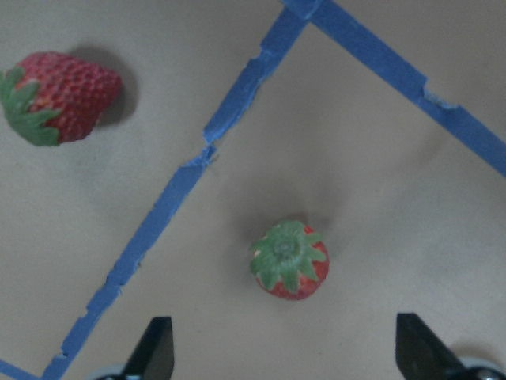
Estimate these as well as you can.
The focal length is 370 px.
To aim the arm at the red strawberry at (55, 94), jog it 75 mm left and 93 mm up.
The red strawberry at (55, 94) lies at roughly 117 mm from the camera.
